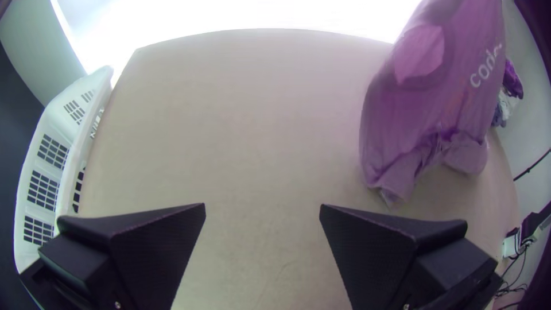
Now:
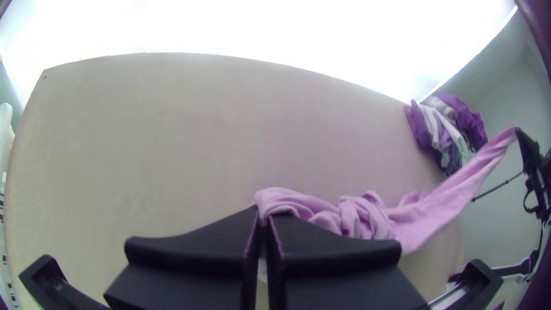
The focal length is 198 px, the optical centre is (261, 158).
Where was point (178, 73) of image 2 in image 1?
[245, 39]
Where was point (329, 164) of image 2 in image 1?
[362, 83]
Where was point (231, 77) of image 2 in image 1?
[282, 38]
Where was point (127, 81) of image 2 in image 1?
[210, 45]
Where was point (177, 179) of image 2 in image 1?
[250, 85]
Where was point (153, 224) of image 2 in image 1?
[232, 107]
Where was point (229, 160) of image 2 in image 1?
[285, 76]
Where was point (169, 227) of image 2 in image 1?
[242, 108]
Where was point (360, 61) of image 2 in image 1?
[391, 29]
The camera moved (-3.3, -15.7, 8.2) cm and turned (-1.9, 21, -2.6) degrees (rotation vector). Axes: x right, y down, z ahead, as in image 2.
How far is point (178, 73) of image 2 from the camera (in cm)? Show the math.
Same point in image 1: (245, 39)
Lens distortion: too large to triangulate
Estimated depth ≈ 25.6 cm
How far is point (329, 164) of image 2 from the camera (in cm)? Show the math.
Same point in image 1: (362, 83)
Lens distortion: too large to triangulate
Estimated depth ≈ 28.5 cm
